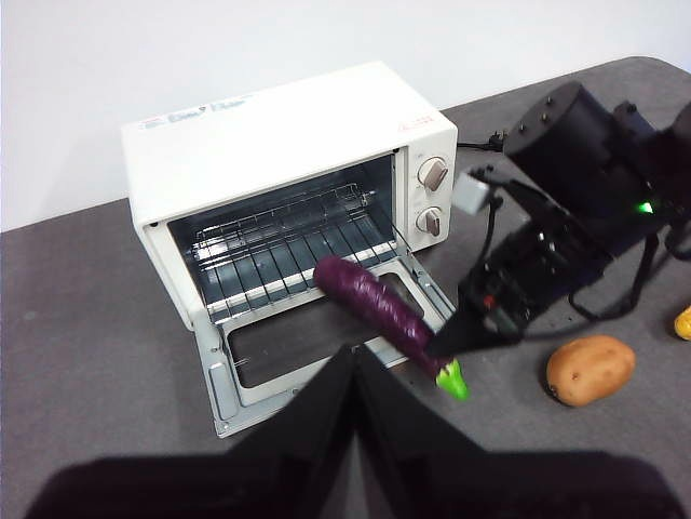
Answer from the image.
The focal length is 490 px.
Starting at the eggplant in the picture, which horizontal direction leads toward the potato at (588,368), right or left?
A. right
B. left
A. right
If the photo is trimmed a little at a time from the bottom, which of the eggplant or the potato gets cut off first?
A. the eggplant
B. the potato
B. the potato
Select true or false: the potato is to the right of the eggplant.
A. false
B. true
B. true
